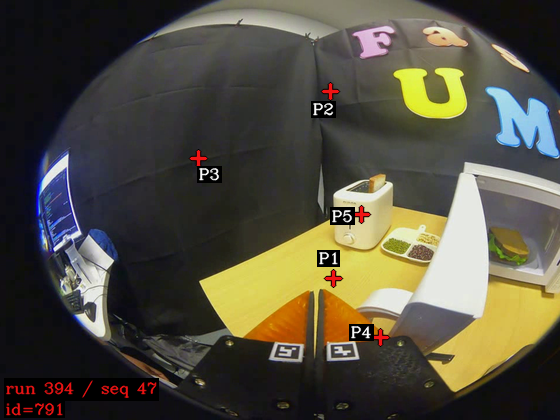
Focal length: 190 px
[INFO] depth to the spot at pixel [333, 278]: 38 cm
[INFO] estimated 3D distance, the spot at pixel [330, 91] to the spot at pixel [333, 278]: 104 cm
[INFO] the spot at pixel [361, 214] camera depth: 42 cm
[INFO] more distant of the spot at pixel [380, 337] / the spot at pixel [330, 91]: the spot at pixel [330, 91]
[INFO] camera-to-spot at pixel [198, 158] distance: 68 cm
